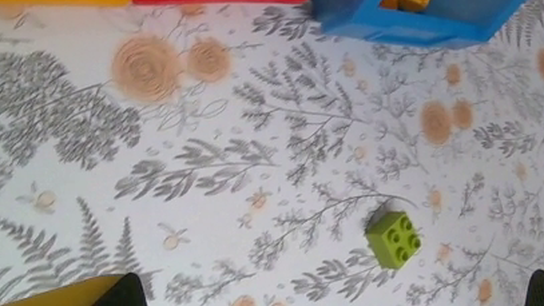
To grasp the green cube located at (393, 239), what opening width is needed in centimeters? Leave out the unit. 3.6
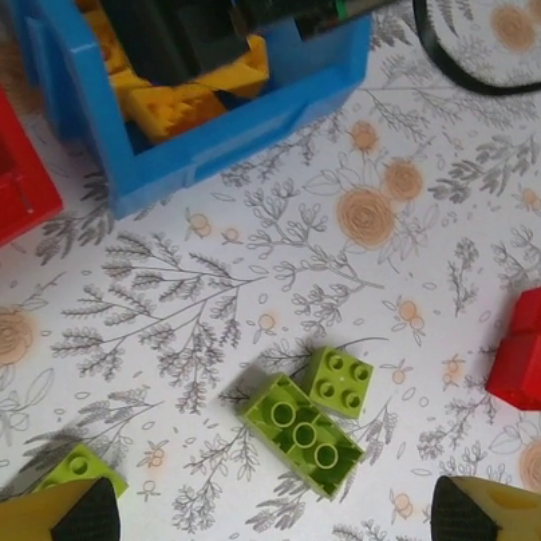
To grasp the green brick located at (284, 418), what opening width is needed in centimeters? Leave out the unit. 3.2
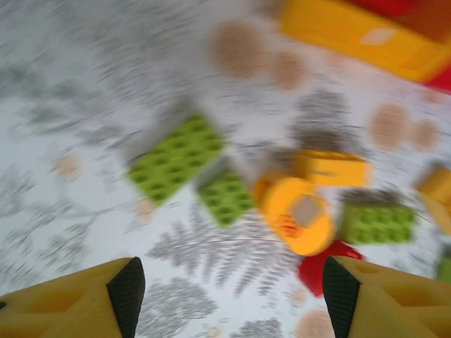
To grasp the lime green lego located at (160, 172), what opening width is needed in centimeters? Leave out the unit. 3.1
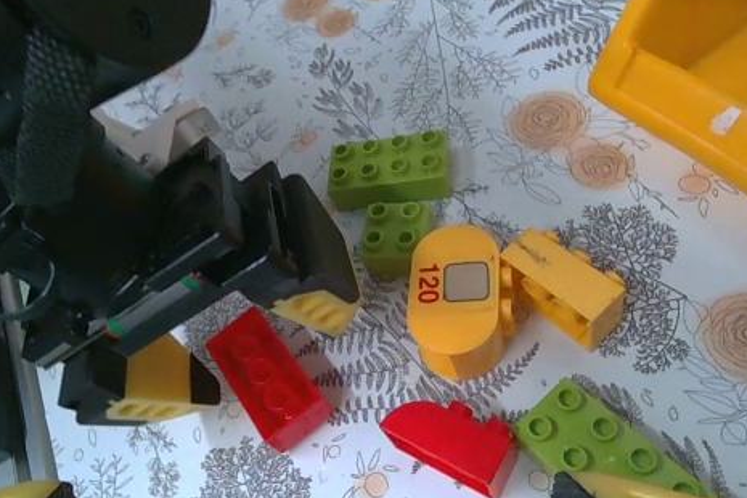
To grasp the lime green brick located at (395, 227), what opening width is needed in centimeters? Leave out the unit. 2.9
